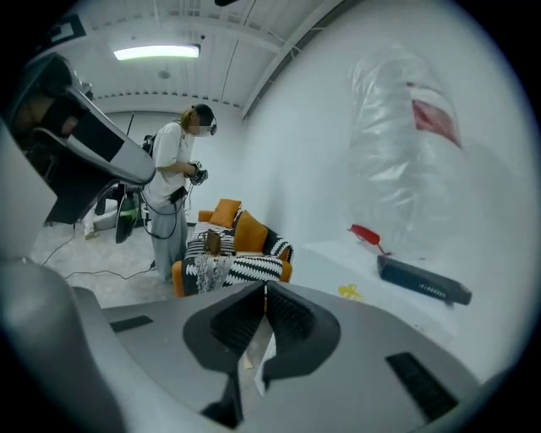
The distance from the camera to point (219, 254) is 102.8 cm.
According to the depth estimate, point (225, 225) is 184.2 cm from the camera.
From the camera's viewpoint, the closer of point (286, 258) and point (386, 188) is point (386, 188).
